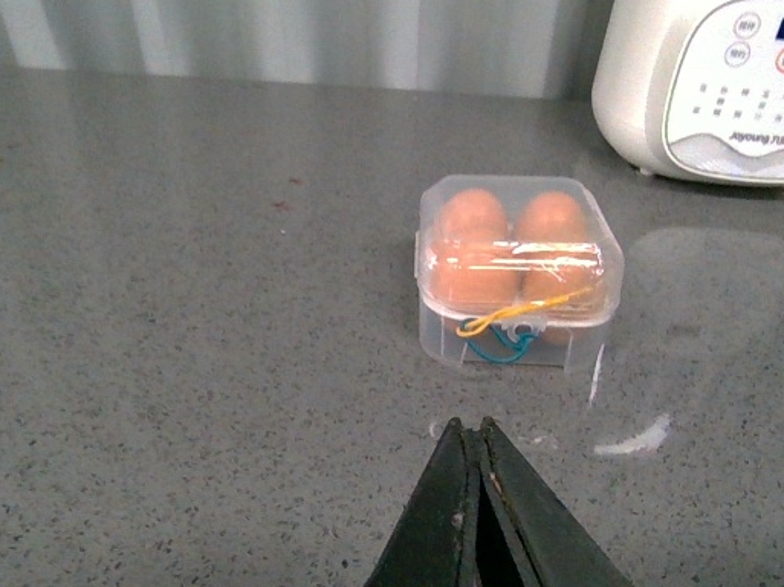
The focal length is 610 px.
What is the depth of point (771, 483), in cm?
25.8
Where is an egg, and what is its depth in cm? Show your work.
Position in the image: (474, 214)
Opposite edges: (437, 214), (505, 214)
Size in the image = 505 - 437 = 68 px
Real size ≈ 3.7 cm
Depth = focal length · real size / size in the image = 610 · 3.7 / 68 = 33.2 cm
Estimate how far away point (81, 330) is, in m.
0.321
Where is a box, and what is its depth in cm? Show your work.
Position in the image: (518, 256)
Opposite edges: (416, 266), (620, 277)
Size in the image = √((620 - 416)² + (277 - 266)²) = 204 px
Real size ≈ 10.1 cm
Depth = focal length · real size / size in the image = 610 · 10.1 / 204 = 30.2 cm
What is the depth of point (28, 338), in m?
0.313
